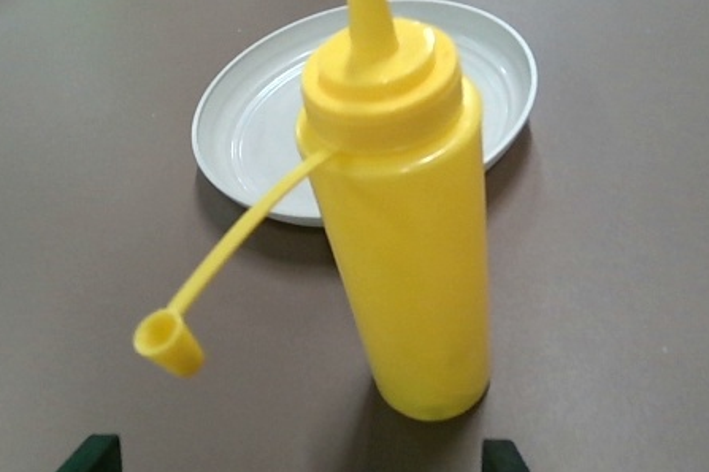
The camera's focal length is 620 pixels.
planar TCP move to the bottle at (x=400, y=244) = 2.4 cm right, 5.6 cm up
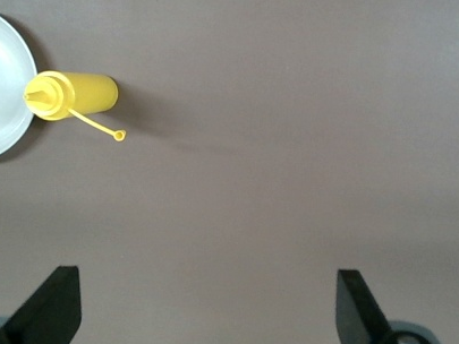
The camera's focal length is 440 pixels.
planar TCP move to the mustard bottle at (x=77, y=95) = 14.7 cm left, 5.2 cm up
